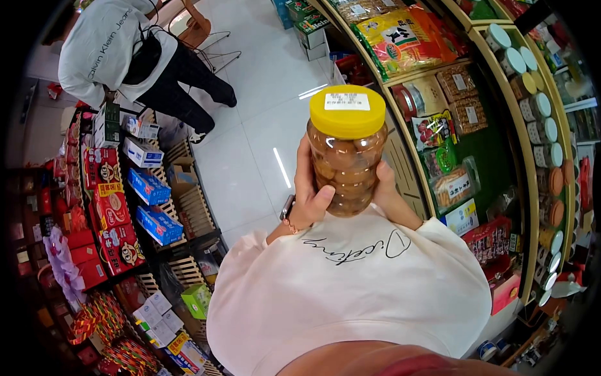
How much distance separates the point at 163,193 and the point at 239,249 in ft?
3.50

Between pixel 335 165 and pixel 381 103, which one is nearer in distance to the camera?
pixel 381 103

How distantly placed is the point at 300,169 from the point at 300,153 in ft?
0.07

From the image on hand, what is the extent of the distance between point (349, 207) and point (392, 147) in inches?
40.14

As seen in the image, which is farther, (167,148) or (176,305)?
(167,148)

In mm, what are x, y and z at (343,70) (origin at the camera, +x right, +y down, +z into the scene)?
(282, -792, 1143)

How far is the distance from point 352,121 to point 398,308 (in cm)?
19.6

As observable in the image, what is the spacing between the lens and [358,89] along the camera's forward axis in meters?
0.17

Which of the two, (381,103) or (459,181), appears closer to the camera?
(381,103)

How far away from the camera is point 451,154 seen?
702 millimetres

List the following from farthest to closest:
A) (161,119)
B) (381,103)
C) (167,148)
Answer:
(167,148)
(161,119)
(381,103)

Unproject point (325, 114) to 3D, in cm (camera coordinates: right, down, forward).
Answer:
(2.1, -6.2, 15.9)

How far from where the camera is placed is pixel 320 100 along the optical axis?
0.549 ft

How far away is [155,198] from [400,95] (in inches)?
58.67

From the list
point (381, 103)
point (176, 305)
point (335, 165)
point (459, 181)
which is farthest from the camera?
point (176, 305)

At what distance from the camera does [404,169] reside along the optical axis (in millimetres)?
1033

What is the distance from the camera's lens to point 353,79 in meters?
1.20

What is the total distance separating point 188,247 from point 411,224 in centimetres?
138.1

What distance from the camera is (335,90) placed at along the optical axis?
0.569ft

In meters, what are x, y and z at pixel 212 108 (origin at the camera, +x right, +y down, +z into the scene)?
(-0.810, -0.719, 1.569)

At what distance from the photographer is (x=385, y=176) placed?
0.21 m

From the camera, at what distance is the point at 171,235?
3.469ft

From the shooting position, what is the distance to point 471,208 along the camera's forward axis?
2.355ft
